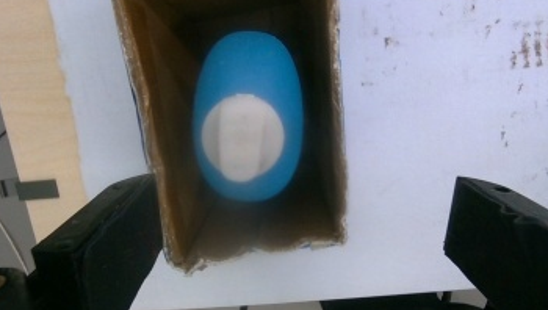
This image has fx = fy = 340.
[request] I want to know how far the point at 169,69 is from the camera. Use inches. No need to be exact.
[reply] Looks like 8 inches.
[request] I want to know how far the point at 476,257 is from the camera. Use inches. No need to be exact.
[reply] Looks like 3 inches.
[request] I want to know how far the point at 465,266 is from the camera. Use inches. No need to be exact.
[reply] Looks like 3 inches.
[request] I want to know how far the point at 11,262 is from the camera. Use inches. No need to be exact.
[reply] Looks like 42 inches.
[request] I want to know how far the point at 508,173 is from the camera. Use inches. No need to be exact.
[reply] Looks like 13 inches.
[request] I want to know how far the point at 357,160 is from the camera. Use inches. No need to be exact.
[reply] Looks like 13 inches.
